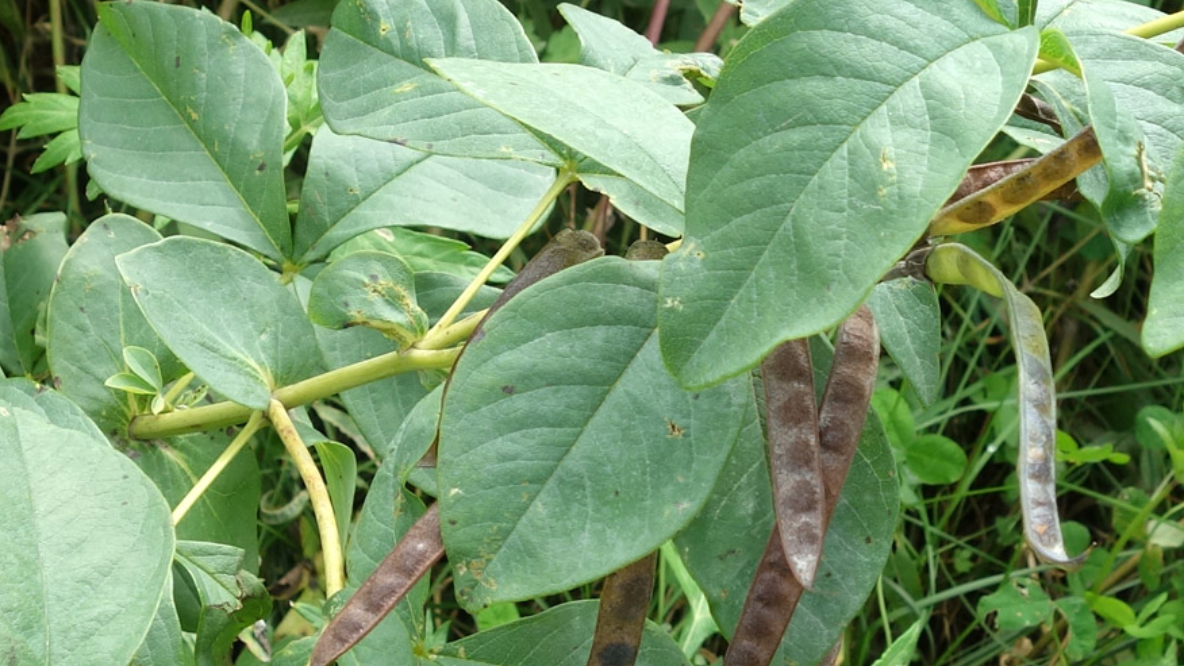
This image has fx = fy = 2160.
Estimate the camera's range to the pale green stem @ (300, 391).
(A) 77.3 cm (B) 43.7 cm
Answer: (B) 43.7 cm
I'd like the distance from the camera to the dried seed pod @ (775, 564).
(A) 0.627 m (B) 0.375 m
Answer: (B) 0.375 m
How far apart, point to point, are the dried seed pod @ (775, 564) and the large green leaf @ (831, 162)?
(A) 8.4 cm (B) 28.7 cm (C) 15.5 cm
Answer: (A) 8.4 cm
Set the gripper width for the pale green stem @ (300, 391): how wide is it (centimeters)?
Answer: 0.4 cm.
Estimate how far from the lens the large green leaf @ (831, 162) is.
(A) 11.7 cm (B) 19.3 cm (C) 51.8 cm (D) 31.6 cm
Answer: (D) 31.6 cm
